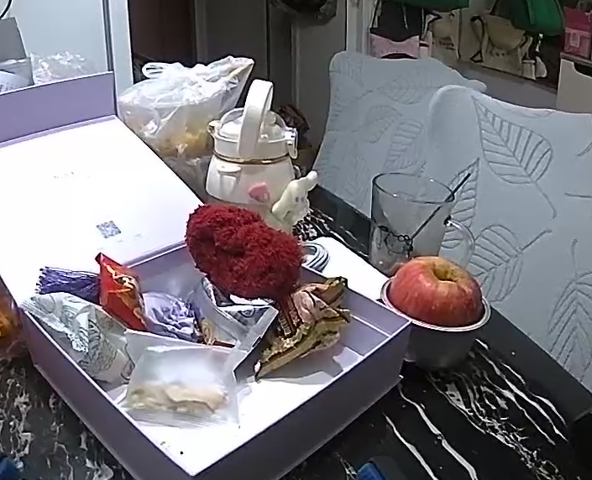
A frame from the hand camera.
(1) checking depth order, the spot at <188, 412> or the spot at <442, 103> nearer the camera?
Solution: It's the spot at <188, 412>.
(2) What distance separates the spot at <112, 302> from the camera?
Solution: Around 371 millimeters.
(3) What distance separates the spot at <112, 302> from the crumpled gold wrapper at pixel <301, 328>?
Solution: I get 147 millimeters.
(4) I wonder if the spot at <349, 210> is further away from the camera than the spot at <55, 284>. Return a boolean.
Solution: true
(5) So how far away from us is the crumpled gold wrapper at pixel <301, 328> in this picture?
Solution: Close to 395 millimeters.
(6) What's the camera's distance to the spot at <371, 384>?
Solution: Around 372 millimeters.
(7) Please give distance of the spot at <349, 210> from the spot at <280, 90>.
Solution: Around 2570 millimeters.
